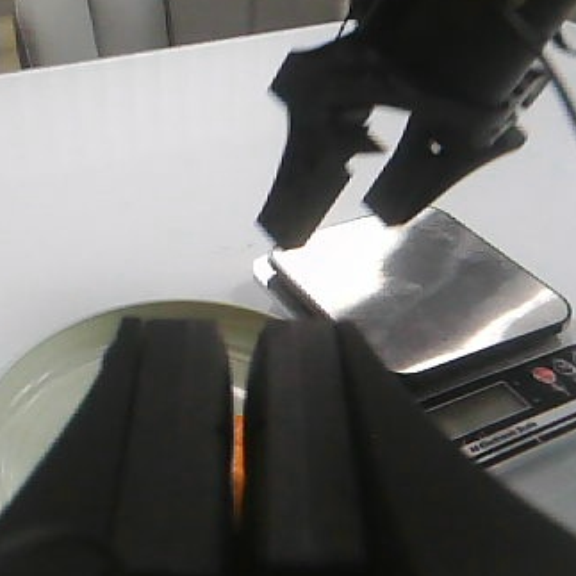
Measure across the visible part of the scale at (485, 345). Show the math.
True span ≈ 18.9 cm
Edge pixels: (334, 227), (575, 427)
Span in the image = √((575 − 334)² + (427 − 227)²) = 313 px
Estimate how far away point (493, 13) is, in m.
0.302
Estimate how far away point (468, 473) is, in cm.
7.9
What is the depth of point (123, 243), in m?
0.617
